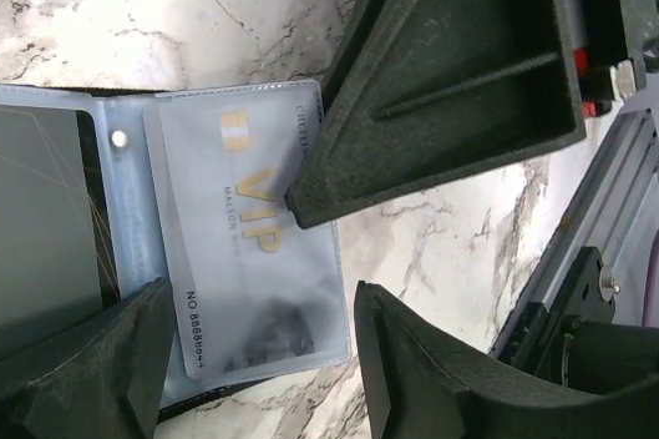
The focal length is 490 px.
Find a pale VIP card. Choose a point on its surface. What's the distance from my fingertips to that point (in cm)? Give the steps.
Where the fingertips would meet: at (263, 295), depth ≈ 14.9 cm
Pale VIP card: at (258, 279), depth ≈ 16.0 cm
Forward = object depth - fingertip depth = 16.0 - 14.9 = 1.1 cm
Right of the fingertips ≈ -0.2 cm
Down from the fingertips ≈ -0.3 cm
Straight-line distance = √(forward² + right² + down²) = √(1.1² + (-0.2)² + (-0.3)²) = 1.2 cm
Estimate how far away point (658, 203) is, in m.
0.52
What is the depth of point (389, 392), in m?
0.11
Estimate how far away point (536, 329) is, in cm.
32.8
